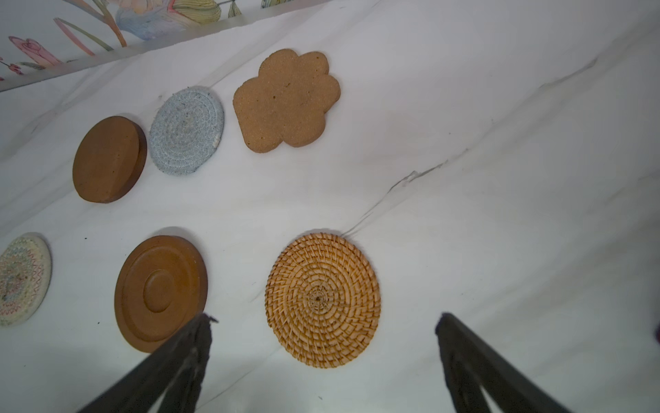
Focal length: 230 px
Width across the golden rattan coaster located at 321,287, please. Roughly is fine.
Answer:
11 cm
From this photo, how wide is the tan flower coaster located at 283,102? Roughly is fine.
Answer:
12 cm
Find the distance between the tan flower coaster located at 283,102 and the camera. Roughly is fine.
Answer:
26 cm
